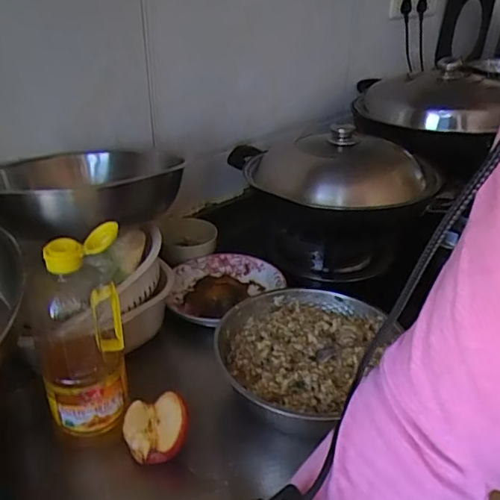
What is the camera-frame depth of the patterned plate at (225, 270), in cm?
81.8
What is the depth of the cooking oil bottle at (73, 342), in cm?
54.0
